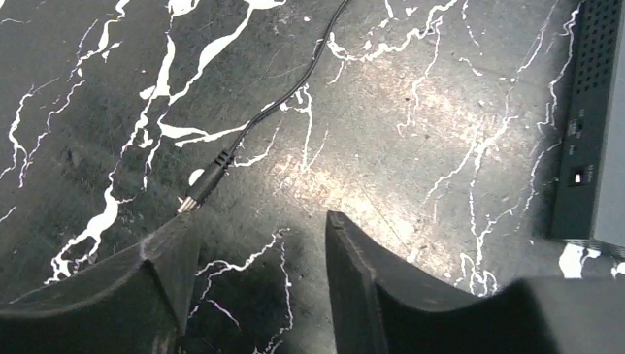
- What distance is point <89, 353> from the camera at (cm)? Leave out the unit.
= 5.8
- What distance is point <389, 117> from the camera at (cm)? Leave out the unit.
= 20.2
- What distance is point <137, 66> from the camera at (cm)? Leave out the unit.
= 18.7
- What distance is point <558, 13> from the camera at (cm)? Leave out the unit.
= 22.3
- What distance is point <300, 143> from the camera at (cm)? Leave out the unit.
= 19.4
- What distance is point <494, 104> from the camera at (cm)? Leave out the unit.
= 21.1
